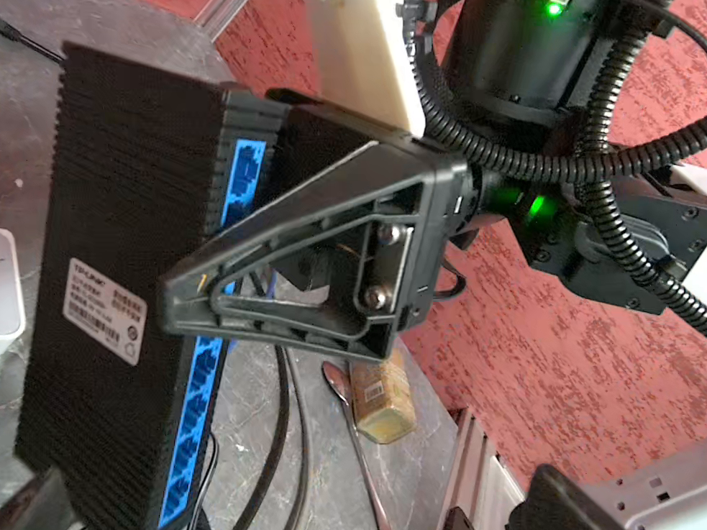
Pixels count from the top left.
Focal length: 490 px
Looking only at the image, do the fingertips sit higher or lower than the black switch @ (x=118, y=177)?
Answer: Lower.
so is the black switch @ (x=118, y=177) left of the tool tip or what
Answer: yes
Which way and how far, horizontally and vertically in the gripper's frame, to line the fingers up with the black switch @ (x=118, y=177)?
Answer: Left: 5 centimetres / up: 4 centimetres.
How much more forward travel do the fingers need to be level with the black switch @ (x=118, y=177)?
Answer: Approximately 7 centimetres.
